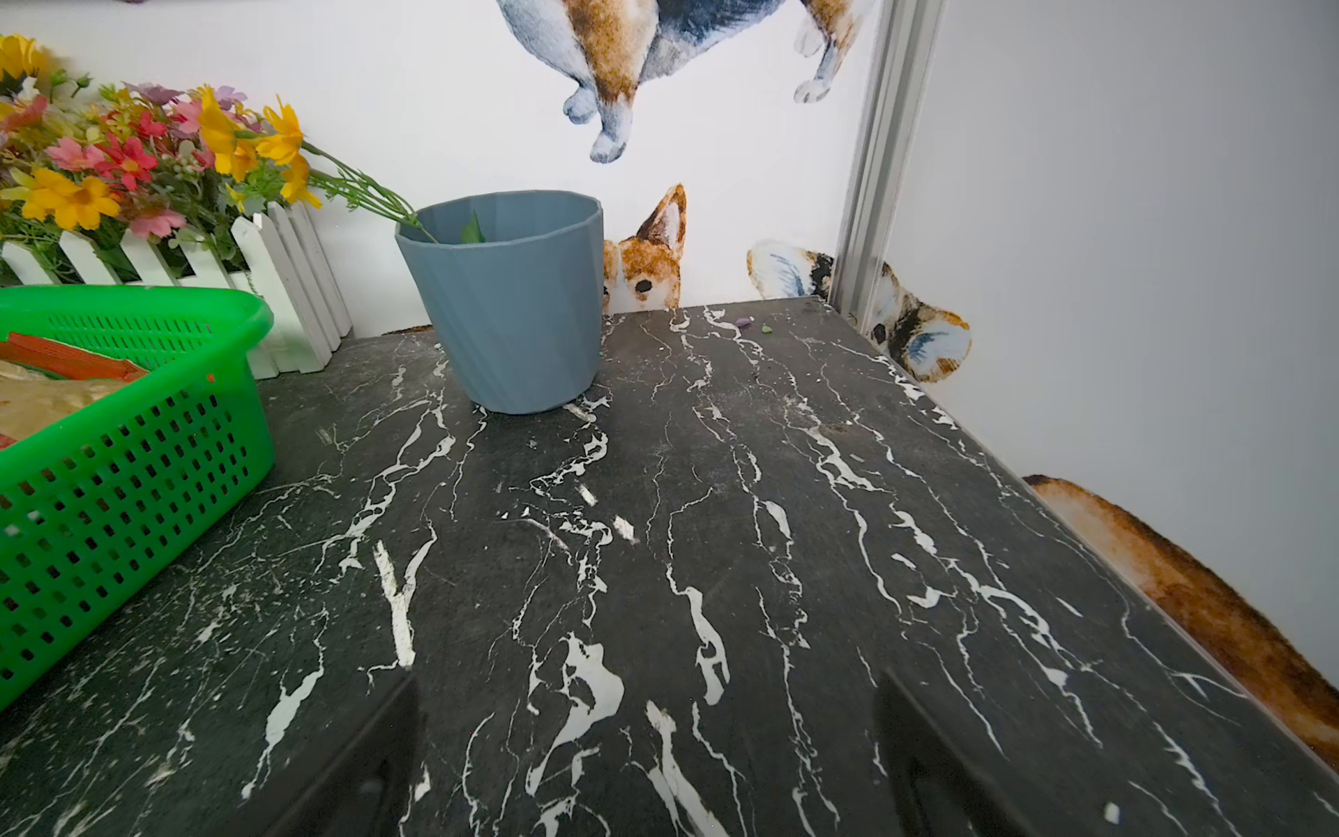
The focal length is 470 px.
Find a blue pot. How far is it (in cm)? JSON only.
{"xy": [506, 312], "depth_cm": 28.8}
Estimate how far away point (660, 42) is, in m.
0.411
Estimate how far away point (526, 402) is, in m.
0.337
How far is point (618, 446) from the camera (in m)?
0.317
